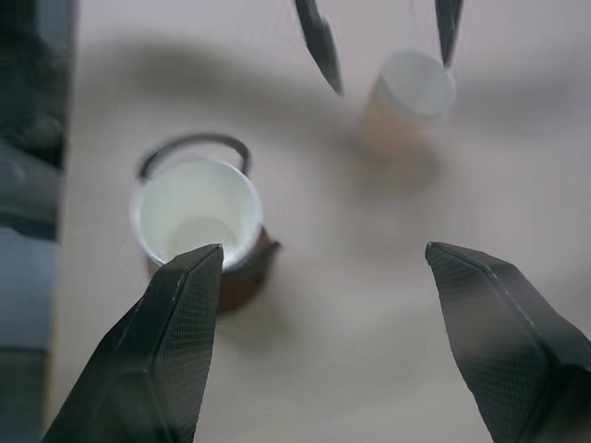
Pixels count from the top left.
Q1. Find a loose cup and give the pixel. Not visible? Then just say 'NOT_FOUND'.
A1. 415,88

